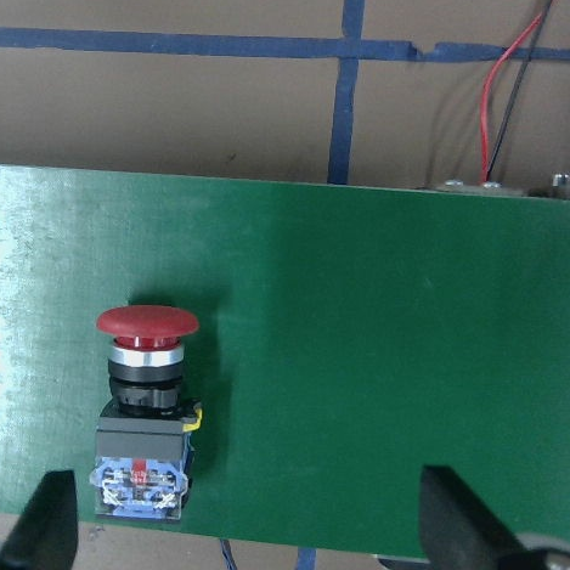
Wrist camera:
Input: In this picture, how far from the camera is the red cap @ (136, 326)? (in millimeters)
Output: about 212 millimeters
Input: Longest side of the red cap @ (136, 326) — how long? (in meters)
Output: about 0.039 meters
